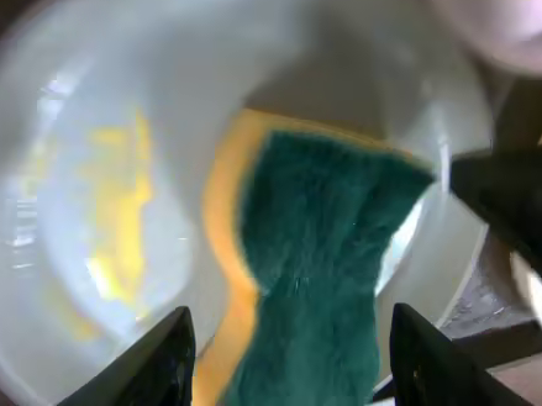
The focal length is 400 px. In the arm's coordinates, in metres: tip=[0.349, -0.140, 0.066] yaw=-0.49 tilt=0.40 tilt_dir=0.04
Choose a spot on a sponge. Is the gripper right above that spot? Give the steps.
Sponge: pixel (312, 246)
Spot straight below the gripper: (249, 256)
Error right in the image: about 0.020 m
Error up in the image: about 0.004 m
Image right, in the arm's axes = (cos(yaw), sin(yaw)) = (cos(-0.49), sin(-0.49)) = (0.882, -0.471)
Image up, in the arm's axes = (-sin(yaw), cos(yaw)) = (0.471, 0.882)
Move = error right * image right + error up * image up = 0.020 * (0.882, -0.471) + 0.004 * (0.471, 0.882) = (0.020, -0.006) m
Goal = tip + move = (0.349, -0.140) + (0.020, -0.006) = (0.369, -0.146) m
Length of the move = sqrt(0.020^2 + (-0.006)^2) = 0.021 m
Lined up (within 0.02 m)? 0.021 >= 0.02, so no
